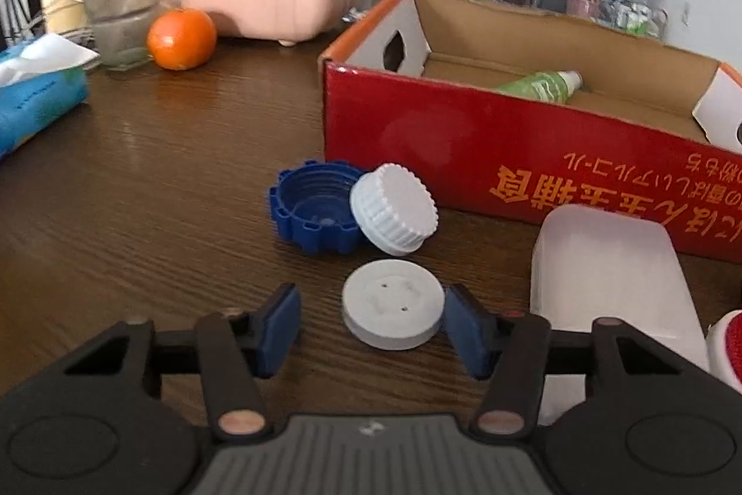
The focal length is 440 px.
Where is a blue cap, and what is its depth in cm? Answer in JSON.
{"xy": [307, 215], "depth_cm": 20.2}
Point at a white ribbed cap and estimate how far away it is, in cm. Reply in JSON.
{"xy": [393, 218], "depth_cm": 18.1}
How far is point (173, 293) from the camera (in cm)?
17.4
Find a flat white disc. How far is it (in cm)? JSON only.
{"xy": [393, 313], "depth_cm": 16.4}
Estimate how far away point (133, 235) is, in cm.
19.9
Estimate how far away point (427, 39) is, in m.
0.40
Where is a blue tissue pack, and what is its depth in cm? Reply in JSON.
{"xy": [5, 123], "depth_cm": 23.4}
